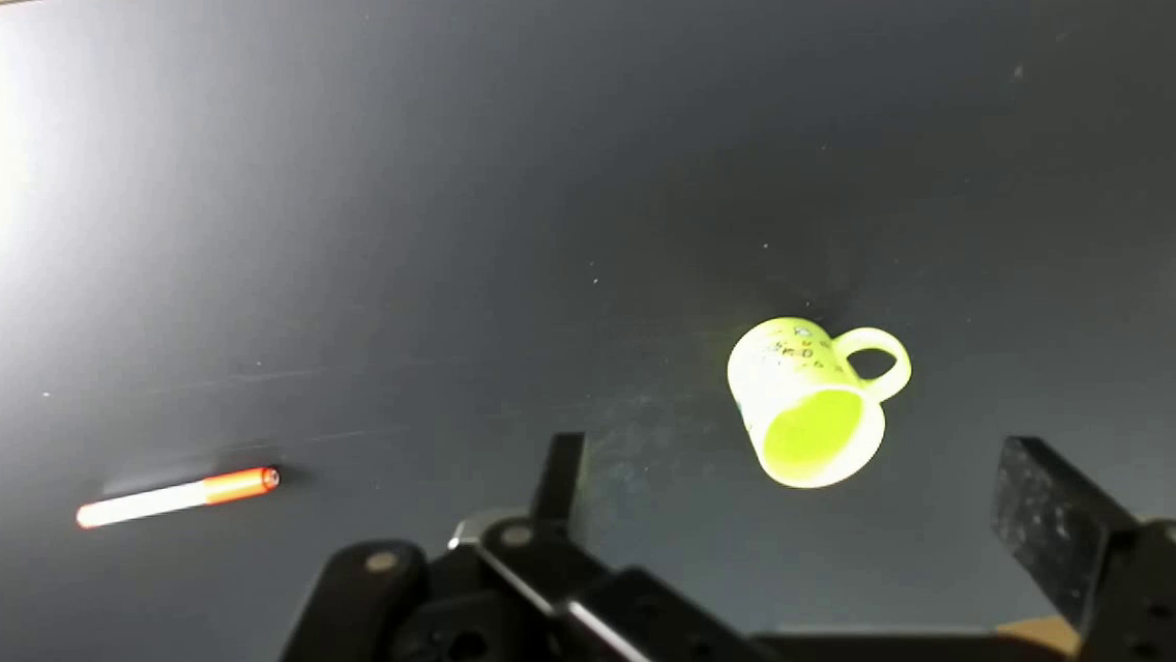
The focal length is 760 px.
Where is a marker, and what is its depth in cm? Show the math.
Location: (178, 499)
Opposite edges: (76, 519), (281, 476)
Size in pixels = √((281 − 76)² + (519 − 476)²) = 209 px
Physical size ≈ 14.8 cm
Depth = focal length × physical size / size in pixels = 760 × 14.8 / 209 = 53.8 cm
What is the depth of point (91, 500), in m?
0.561
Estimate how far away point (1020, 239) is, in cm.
56.1
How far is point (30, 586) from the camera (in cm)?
59.6
